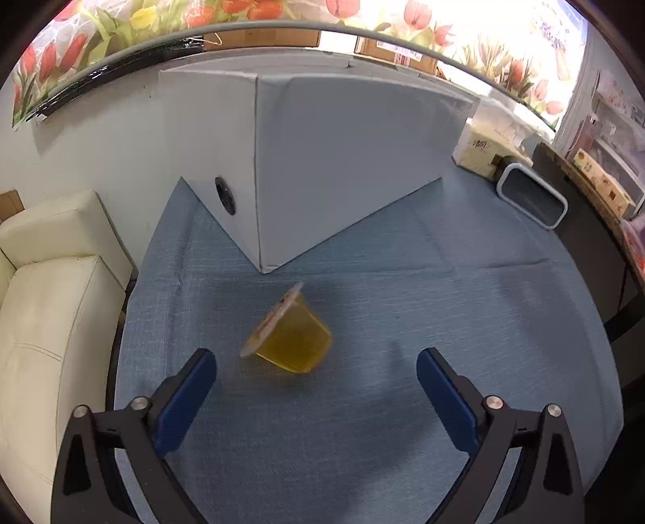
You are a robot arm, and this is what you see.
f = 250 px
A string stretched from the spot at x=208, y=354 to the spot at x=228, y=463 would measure 5.9 centimeters.
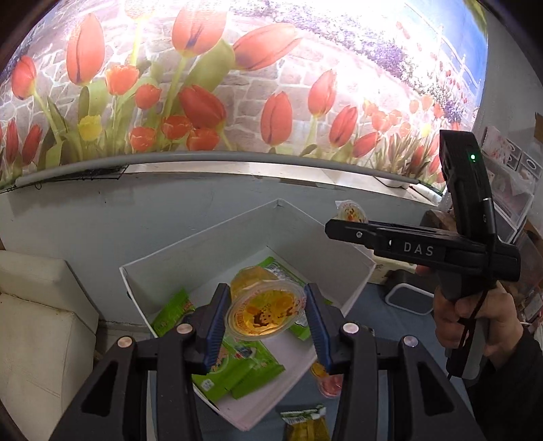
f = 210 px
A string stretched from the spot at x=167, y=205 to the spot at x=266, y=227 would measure 21.7 centimeters.
